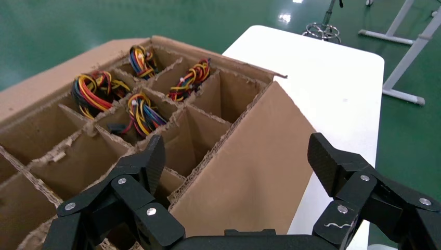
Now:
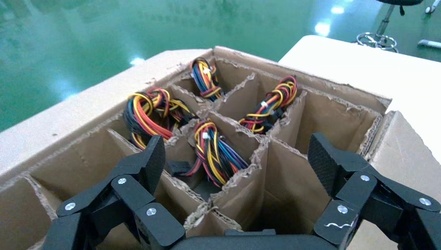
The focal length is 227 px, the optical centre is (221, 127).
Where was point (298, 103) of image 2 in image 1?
[211, 79]
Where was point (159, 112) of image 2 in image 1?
[103, 90]
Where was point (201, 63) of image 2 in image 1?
[137, 50]
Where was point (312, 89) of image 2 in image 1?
[224, 69]
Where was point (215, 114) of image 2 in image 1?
[147, 89]
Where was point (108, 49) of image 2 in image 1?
[62, 39]
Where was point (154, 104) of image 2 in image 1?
[98, 83]
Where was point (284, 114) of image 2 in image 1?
[199, 87]
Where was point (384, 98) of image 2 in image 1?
[269, 73]
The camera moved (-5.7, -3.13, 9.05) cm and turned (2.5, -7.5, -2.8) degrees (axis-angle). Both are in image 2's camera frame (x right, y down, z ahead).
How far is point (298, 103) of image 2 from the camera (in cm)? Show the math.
Same point in image 1: (211, 79)
Lens distortion: small
Corrected for the turn = (211, 79) rotated by (-2.5, 7.5, 2.8) degrees = (243, 89)
Shift in x = 243 - 298 = -55 px
Pixels from centre = 243 - 221 = 22 px
Depth = (focal length · move right - pixels from centre · move ahead) / shift = (227 · (-5.7) - 22 · 9.05) / (-55) = (-1293.9 - 199.1) / (-55) = -1493 / (-55) = 27.1 cm
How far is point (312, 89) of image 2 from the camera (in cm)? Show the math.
Same point in image 1: (224, 69)
Lens distortion: small
Corrected for the turn = (224, 69) rotated by (-2.5, 7.5, 2.8) degrees = (256, 80)
Shift in x = 256 - 312 = -56 px
Pixels from centre = 256 - 221 = 35 px
Depth = (focal length · move right - pixels from centre · move ahead) / shift = (227 · (-5.7) - 35 · 9.05) / (-56) = (-1293.9 - 316.75) / (-56) = -1610.65 / (-56) = 28.8 cm
